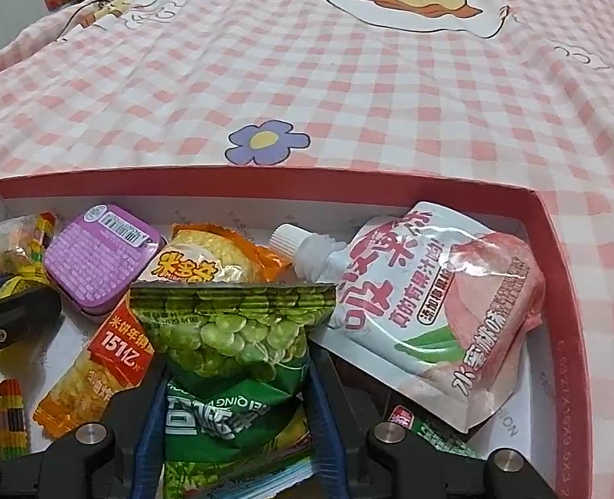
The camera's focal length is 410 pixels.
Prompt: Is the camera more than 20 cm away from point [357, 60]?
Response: yes

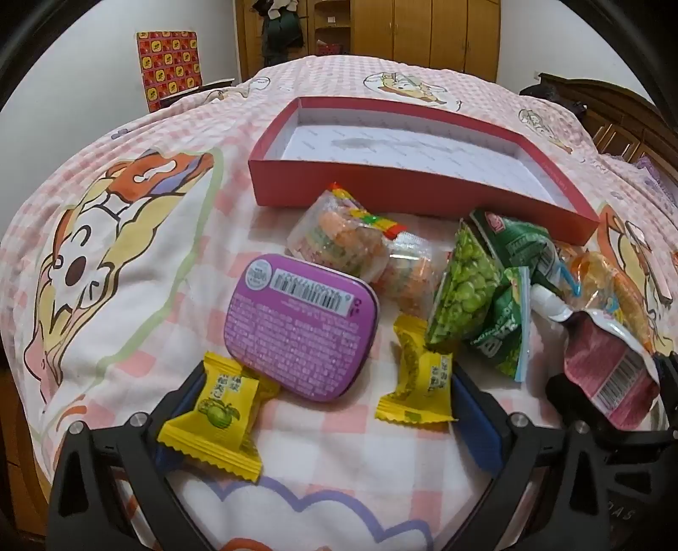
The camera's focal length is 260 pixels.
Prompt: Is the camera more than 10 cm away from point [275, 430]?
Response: no

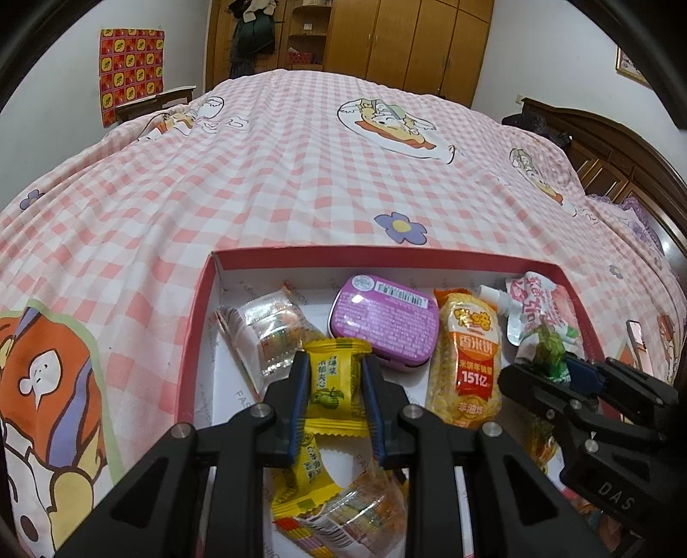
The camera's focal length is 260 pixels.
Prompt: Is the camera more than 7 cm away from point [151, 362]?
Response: yes

